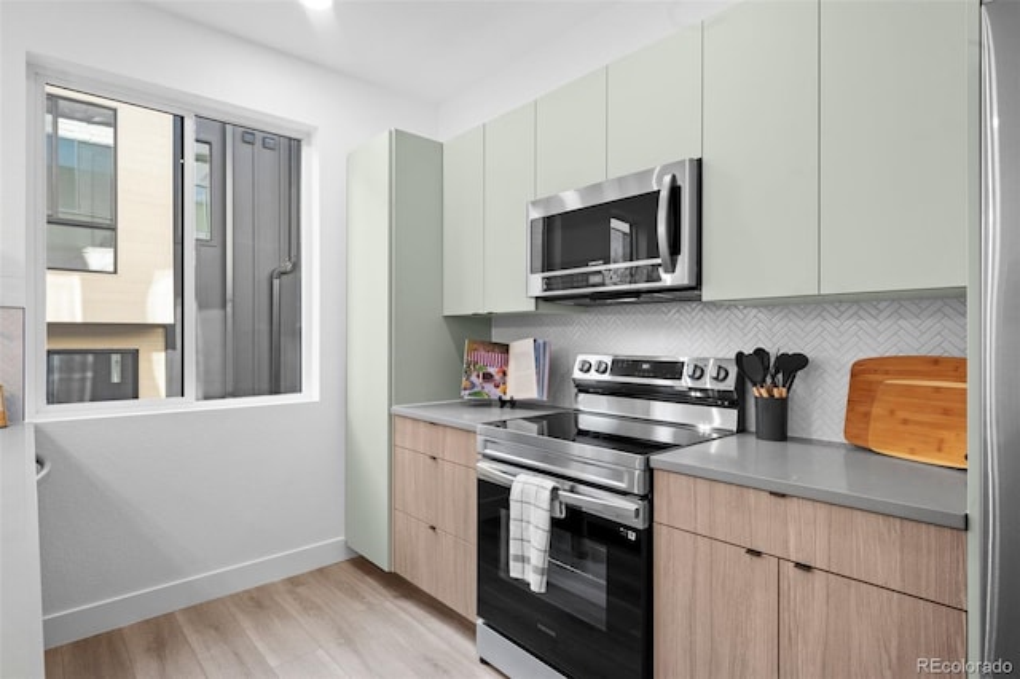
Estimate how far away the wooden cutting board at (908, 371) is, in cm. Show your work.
Opposite edges: (844, 437), (966, 359)
Actual size ≈ 43.4 cm
Size in pixels = √((966 - 844)² + (437 - 359)²) = 145 px
Focal length ≈ 570 px
Depth = focal length · actual size / size in pixels = 570 · 43.4 / 145 = 170.6 cm
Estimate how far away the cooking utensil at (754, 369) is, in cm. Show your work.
Opposite edges: (754, 352), (754, 386)
Actual size ≈ 11.5 cm
Size in pixels = 386 - 352 = 34 px
Depth = focal length · actual size / size in pixels = 570 · 11.5 / 34 = 192.8 cm
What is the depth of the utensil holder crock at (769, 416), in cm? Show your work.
Opposite edges: (771, 396), (771, 441)
Actual size ≈ 14.5 cm
Size in pixels = 441 - 396 = 45 px
Depth = focal length · actual size / size in pixels = 570 · 14.5 / 45 = 183.7 cm
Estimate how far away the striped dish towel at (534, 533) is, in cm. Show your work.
Opposite edges: (534, 474), (533, 592)
Actual size ≈ 38.8 cm
Size in pixels = √((534 - 533)² + (592 - 474)²) = 118 px
Depth = focal length · actual size / size in pixels = 570 · 38.8 / 118 = 187.4 cm
